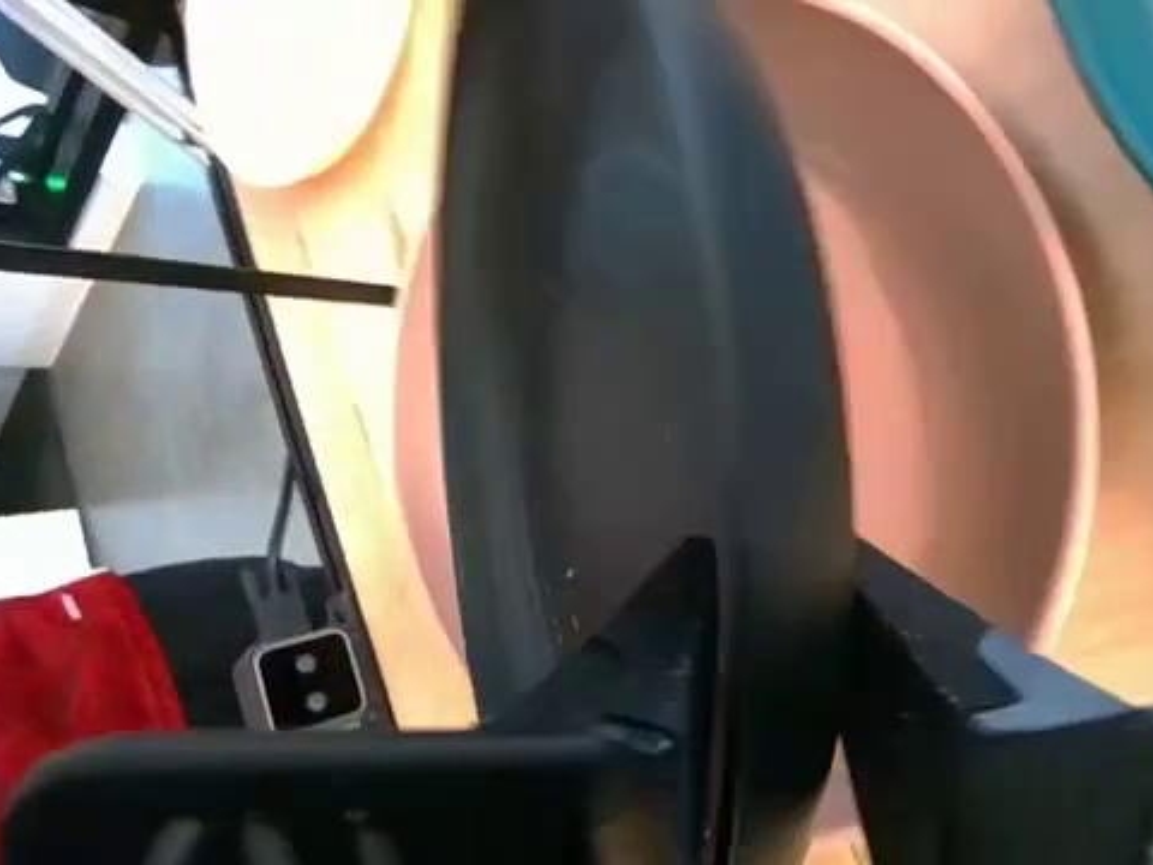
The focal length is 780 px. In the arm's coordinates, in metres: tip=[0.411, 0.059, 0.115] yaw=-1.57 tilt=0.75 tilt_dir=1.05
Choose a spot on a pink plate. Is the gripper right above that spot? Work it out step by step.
Pink plate: pixel (993, 412)
Where the gripper would land: (956, 523)
Offset right in the picture ≈ 0.008 m
Offset up in the picture ≈ 0.024 m
Picture right, in the arm's axes = (cos(yaw), sin(yaw)) = (cos(-1.57), sin(-1.57)) = (0.001, -1.000)
Picture up, in the arm's axes = (-sin(yaw), cos(yaw)) = (1.000, 0.001)
Move = offset right × picture right + offset up × picture up = 0.008 × (0.001, -1.000) + 0.024 × (1.000, 0.001) = (0.024, -0.008) m
Goal = tip + move = (0.411, 0.059) + (0.024, -0.008) = (0.435, 0.051) m
Distance to move = √(0.024² + (-0.008)²) = 0.025 m
Lined up (within 0.02 m)? 0.025 ≥ 0.02, so no
